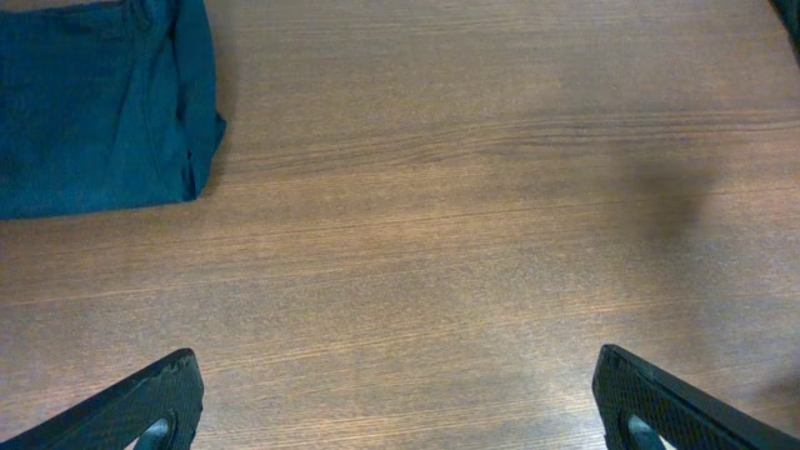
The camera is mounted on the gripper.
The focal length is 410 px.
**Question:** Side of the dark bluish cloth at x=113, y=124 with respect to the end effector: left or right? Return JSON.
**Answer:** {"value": "left"}

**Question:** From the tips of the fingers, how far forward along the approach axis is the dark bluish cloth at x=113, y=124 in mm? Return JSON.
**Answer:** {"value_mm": 291}

